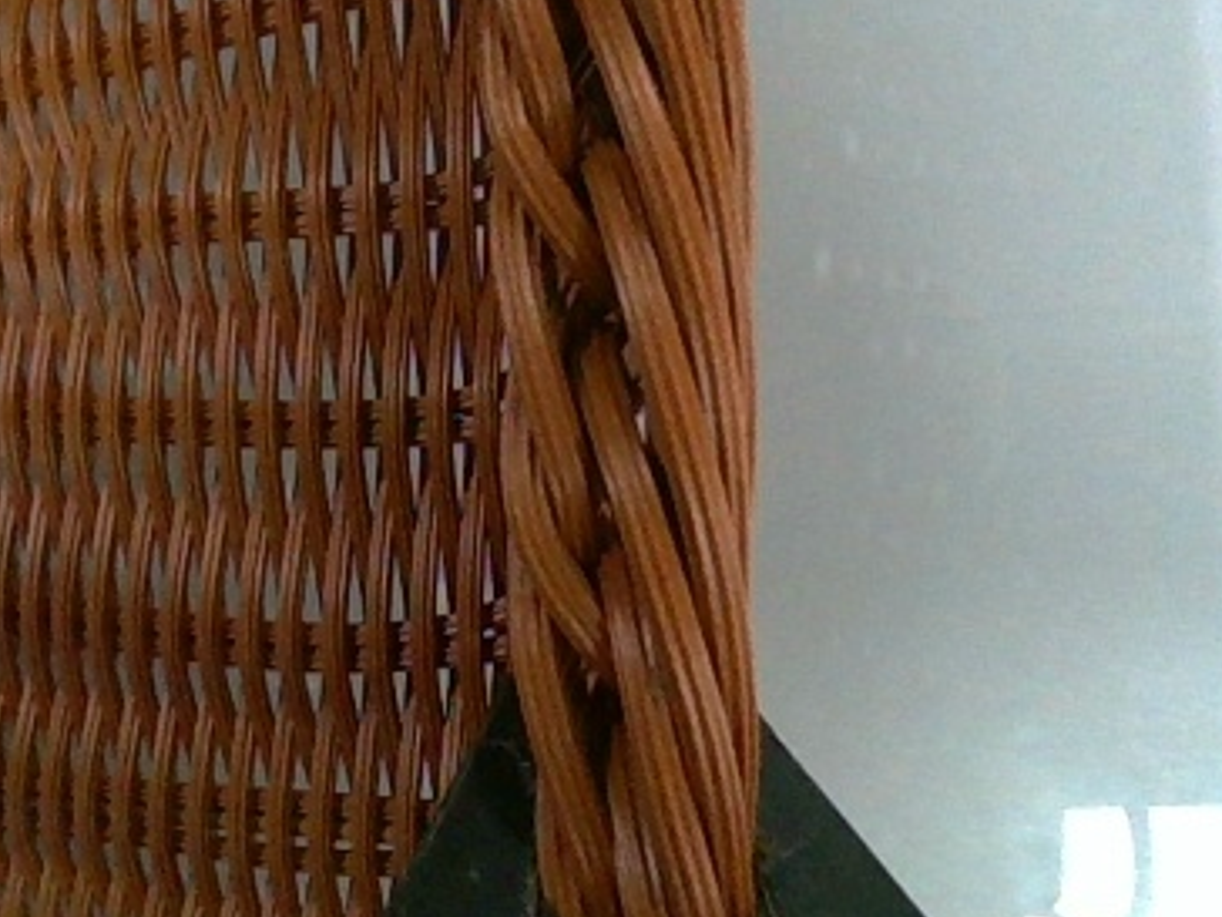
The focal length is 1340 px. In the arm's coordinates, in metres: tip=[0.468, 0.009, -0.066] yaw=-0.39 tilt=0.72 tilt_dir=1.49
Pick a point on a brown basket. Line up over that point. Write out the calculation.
Brown basket: pixel (95, 166)
Spot straight below the gripper: (622, 716)
Gap right in the image ≈ -0.074 m
Gap up in the image ≈ 0.062 m
Image right, in the arm's axes = (cos(yaw), sin(yaw)) = (cos(-0.39), sin(-0.39)) = (0.925, -0.380)
Image up, in the arm's axes = (-sin(yaw), cos(yaw)) = (0.380, 0.925)
Move = gap right × image right + gap up × image up = -0.074 × (0.925, -0.380) + 0.062 × (0.380, 0.925) = (-0.045, 0.085) m
Goal = tip + move = (0.468, 0.009) + (-0.045, 0.085) = (0.423, 0.094) m
Distance to move = √((-0.045)² + 0.085²) = 0.096 m
Lined up already (within 0.02 m)? 0.096 ≥ 0.02, so no
